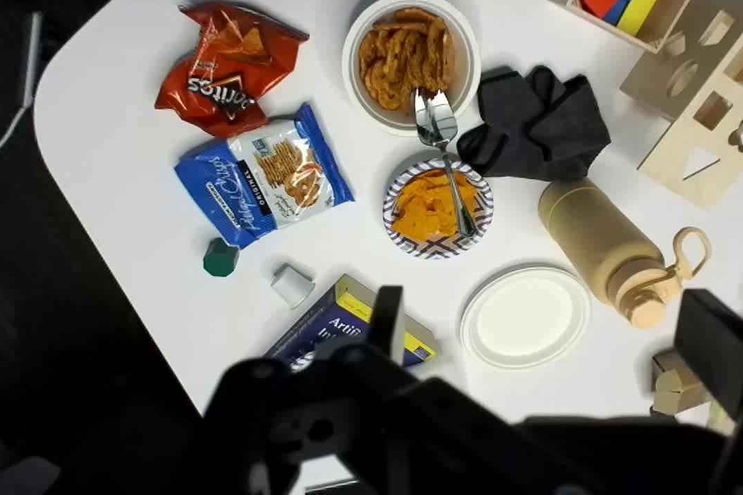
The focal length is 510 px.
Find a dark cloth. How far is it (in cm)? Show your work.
Pixel: (541, 137)
Edges: (531, 178), (539, 66)
Size in the image = √((539 − 531)² + (178 − 66)²) = 112 px
Physical size ≈ 14.3 cm
Distance from the camera = focal length × physical size / size in the image = 510 × 14.3 / 112 = 65.1 cm
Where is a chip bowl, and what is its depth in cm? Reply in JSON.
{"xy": [396, 121], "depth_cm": 60.8}
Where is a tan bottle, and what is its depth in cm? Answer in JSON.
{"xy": [613, 253], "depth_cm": 57.1}
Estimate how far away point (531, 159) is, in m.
0.675
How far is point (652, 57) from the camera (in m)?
0.639
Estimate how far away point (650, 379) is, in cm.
99.1
